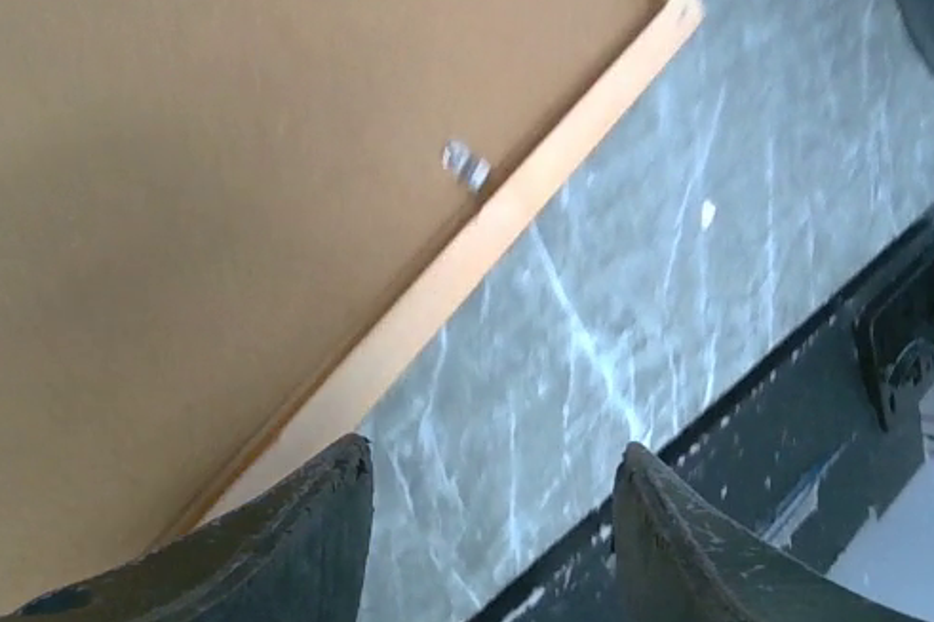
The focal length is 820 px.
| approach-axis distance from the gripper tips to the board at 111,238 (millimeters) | 47 |
